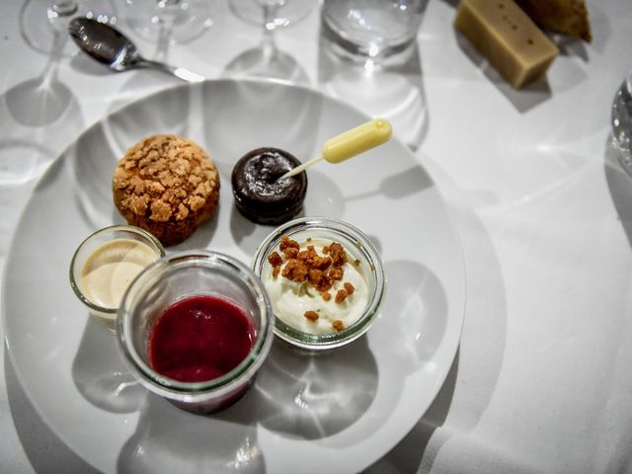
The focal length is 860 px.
The glass jar of whipped cream at pixel (x=321, y=281) and the yellow cream pop at pixel (x=351, y=143): distance (mm)? Format: JSON
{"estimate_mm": 69}
The silver spoon at pixel (x=118, y=49) and the small glass ramekin at pixel (x=178, y=288): distance (mm)? Format: JSON
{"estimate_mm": 164}
The chocolate dessert with shiny glaze at pixel (x=268, y=186) and point (x=396, y=265): distance (mm)? Format: JSON
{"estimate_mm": 77}
Point (x=335, y=261) and point (x=488, y=274): distance (mm)? Format: JSON
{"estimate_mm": 99}
Check whether the distance from the camera to the glass jar of whipped cream at pixel (x=321, y=281) is below 700 mm. Format: JSON
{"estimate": true}
nearer the camera? the silver spoon or the small glass ramekin at pixel (x=178, y=288)
Format: JSON
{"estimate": "small glass ramekin"}
How far is the chocolate dessert with shiny glaze from where the picture was taken (mm)? Format: JSON
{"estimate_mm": 438}
Could you estimate how far the yellow cream pop is from the camera (mm)? Format: JSON
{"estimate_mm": 421}
